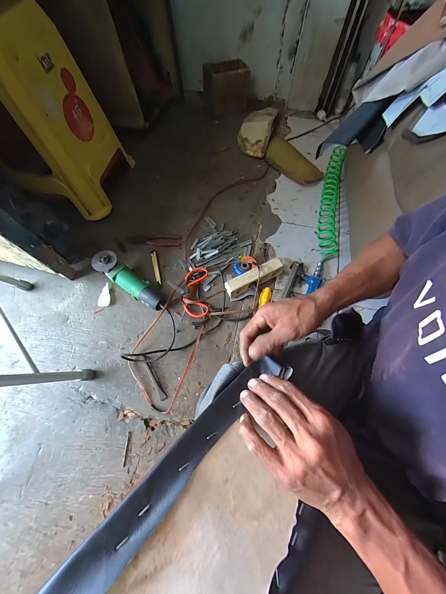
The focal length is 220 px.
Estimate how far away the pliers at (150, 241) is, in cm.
81.2
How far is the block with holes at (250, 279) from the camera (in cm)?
71.6
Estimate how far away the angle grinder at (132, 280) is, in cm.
70.9
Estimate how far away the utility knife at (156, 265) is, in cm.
77.4
